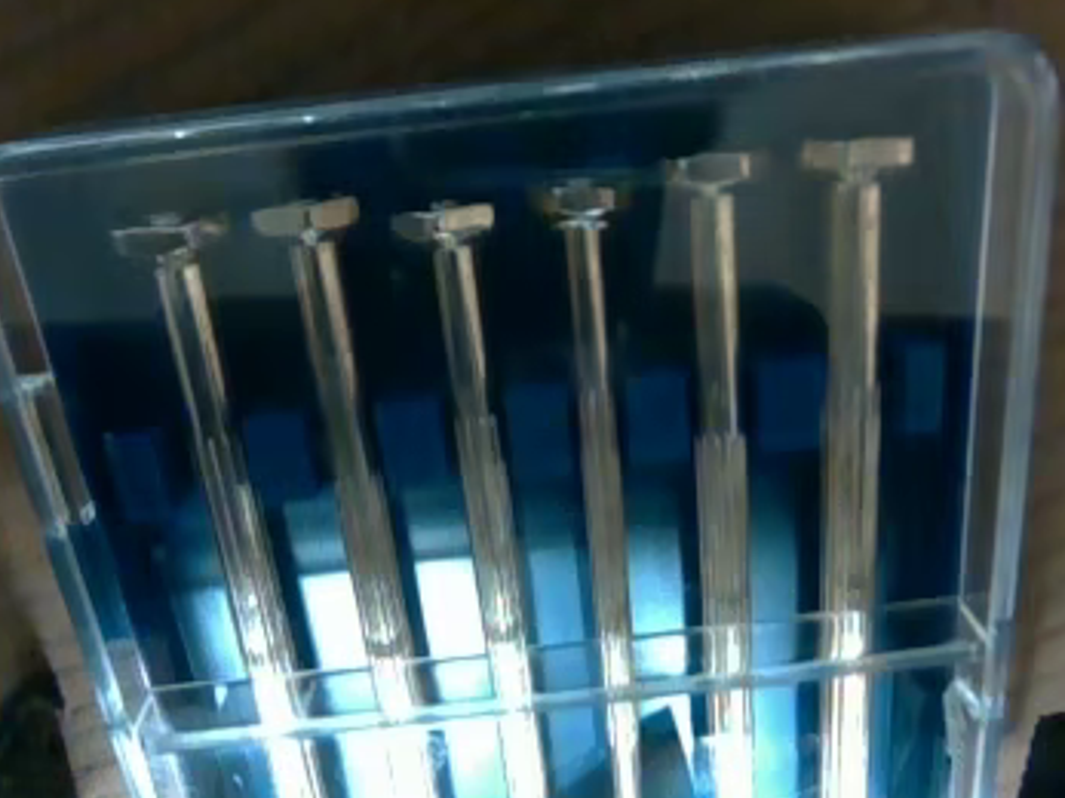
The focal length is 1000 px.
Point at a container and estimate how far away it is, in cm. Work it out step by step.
Location: (514, 375)
Edges: (38, 511), (1020, 511)
Span in the image = 1020 - 38 = 982 px
Actual span ~ 8.7 cm
Distance = focal length * actual span / span in the image = 1000 * 8.7 / 982 = 8.9 cm
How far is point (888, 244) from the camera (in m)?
0.08
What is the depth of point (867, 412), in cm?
8.2
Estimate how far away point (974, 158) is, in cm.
7.8
